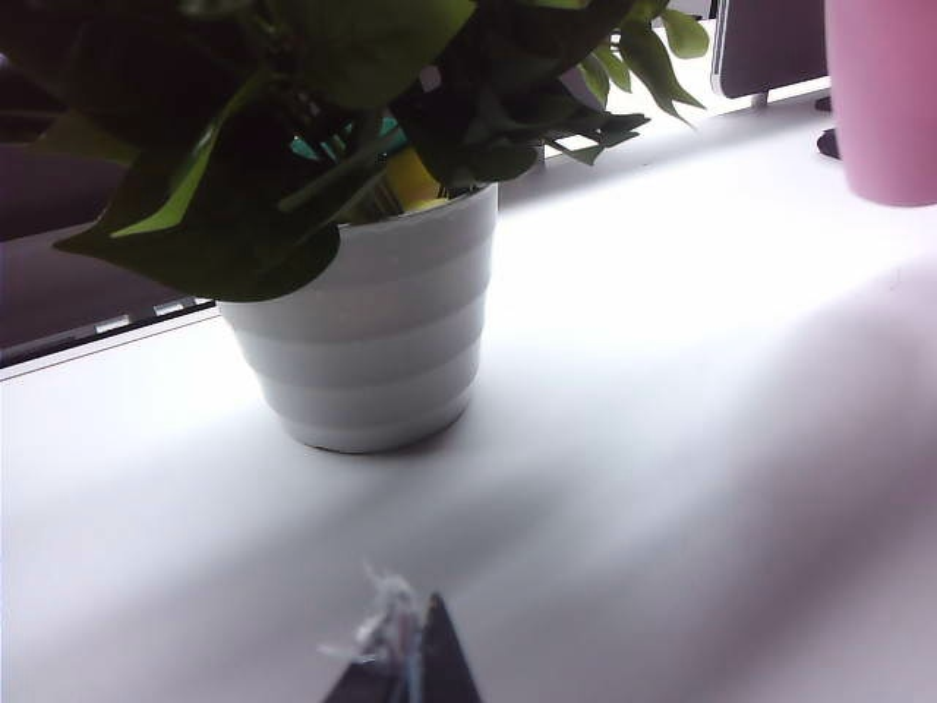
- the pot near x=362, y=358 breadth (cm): 11.5
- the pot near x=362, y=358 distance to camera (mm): 302
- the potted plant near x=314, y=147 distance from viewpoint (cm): 22.3
